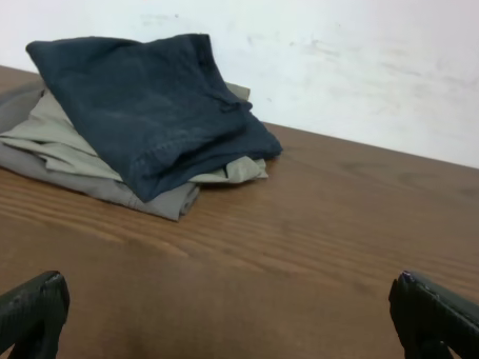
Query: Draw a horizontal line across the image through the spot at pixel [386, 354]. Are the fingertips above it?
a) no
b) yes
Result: b) yes
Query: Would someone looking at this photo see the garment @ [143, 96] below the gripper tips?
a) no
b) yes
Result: a) no
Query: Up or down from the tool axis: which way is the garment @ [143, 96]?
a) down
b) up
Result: a) down
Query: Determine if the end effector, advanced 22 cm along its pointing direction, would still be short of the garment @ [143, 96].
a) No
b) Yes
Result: b) Yes
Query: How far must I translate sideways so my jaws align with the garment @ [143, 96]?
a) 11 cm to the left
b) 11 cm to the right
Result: a) 11 cm to the left
